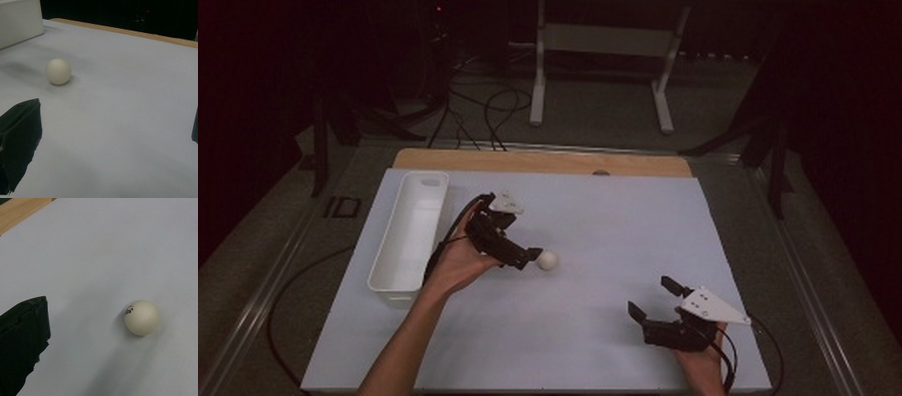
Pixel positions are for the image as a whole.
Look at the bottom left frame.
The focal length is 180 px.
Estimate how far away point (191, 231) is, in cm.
30.3
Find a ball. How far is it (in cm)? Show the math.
Pixel: (142, 318)
Edges: (124, 318), (160, 318)
Size in the image = 160 - 124 = 36 px
Actual size ≈ 4.0 cm
Distance from the camera = focal length * actual size / size in the image = 180 * 4.0 / 36 = 20.0 cm
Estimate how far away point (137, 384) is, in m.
0.189
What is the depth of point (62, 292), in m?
0.239
